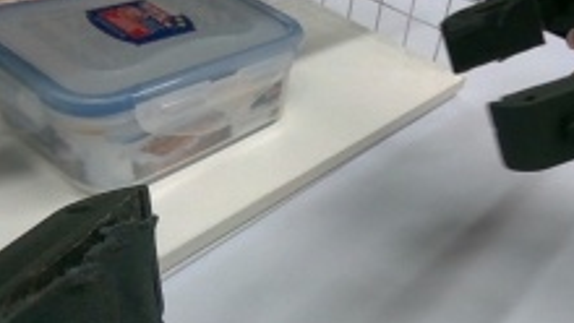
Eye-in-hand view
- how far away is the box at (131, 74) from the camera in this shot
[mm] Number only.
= 229
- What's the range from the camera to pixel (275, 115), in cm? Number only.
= 30.2
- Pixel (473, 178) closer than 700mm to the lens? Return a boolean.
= True
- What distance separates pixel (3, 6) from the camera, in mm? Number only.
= 258
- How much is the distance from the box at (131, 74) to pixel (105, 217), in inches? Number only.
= 6.1
